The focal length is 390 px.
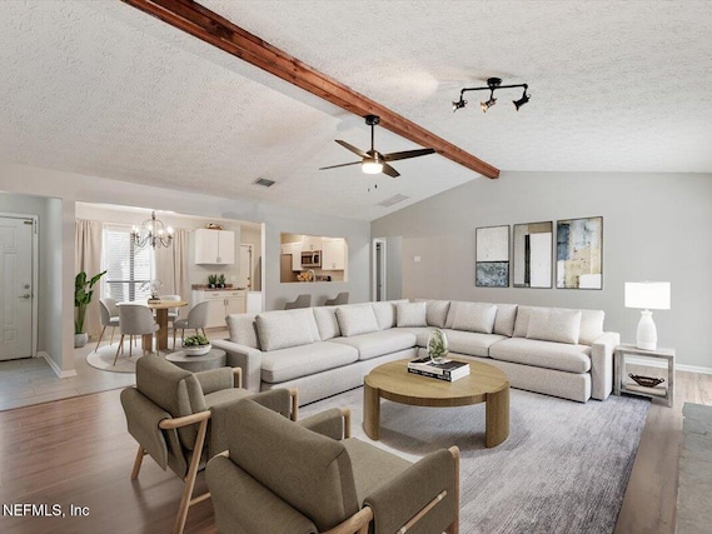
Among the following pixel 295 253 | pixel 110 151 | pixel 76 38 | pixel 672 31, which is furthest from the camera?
pixel 295 253

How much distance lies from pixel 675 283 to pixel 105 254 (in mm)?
9117

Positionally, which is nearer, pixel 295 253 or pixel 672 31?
pixel 672 31

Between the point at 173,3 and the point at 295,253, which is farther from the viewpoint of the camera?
the point at 295,253

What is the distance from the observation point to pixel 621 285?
5.73 metres

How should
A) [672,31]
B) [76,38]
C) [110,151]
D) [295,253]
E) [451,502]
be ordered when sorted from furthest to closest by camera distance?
[295,253] > [110,151] > [76,38] > [672,31] > [451,502]

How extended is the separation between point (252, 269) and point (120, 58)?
263 inches

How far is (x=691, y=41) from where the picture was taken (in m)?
2.36

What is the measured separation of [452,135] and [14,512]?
528 cm

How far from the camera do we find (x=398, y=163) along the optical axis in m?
6.13

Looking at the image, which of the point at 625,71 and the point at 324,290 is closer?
the point at 625,71

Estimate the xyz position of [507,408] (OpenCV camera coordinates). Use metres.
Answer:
(1.17, 1.10, 3.05)

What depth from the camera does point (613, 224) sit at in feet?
18.9

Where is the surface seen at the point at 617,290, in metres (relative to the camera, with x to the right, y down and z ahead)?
(3.81, 0.35, 5.77)

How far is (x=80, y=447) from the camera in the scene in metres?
2.88

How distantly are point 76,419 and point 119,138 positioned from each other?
280cm

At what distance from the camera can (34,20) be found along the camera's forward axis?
2527mm

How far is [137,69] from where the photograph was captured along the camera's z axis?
10.3 feet

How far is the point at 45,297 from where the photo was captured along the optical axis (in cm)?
568

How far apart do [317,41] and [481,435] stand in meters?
3.28

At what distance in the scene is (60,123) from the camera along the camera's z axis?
3729 mm

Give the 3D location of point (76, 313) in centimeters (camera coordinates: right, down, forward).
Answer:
(-467, 78, 650)

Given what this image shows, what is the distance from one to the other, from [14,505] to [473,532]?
252cm
